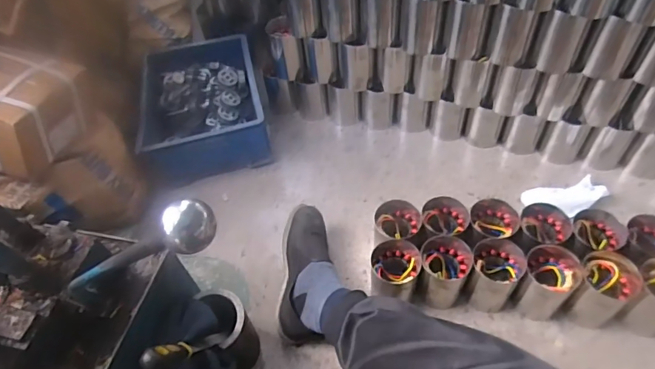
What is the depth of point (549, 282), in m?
0.820
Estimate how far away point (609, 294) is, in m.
0.789
